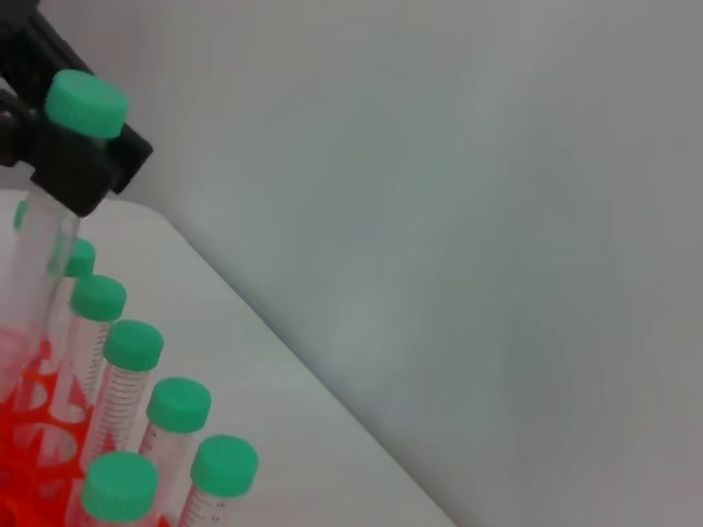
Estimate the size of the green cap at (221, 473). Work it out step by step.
Actual size ≈ 2.2 cm
Opposite edges: (215, 494), (234, 437)
Apparent size = sqrt((234 - 215)^2 + (494 - 437)^2) = 60 px
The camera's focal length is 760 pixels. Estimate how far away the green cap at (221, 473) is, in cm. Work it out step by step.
Distance = focal length * actual size / apparent size = 760 * 2.2 / 60 = 27.9 cm
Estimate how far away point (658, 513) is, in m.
0.419
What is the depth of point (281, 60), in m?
0.600
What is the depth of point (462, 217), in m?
0.491
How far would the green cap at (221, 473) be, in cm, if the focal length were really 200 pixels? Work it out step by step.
Distance = focal length * actual size / apparent size = 200 * 2.2 / 60 = 7.3 cm
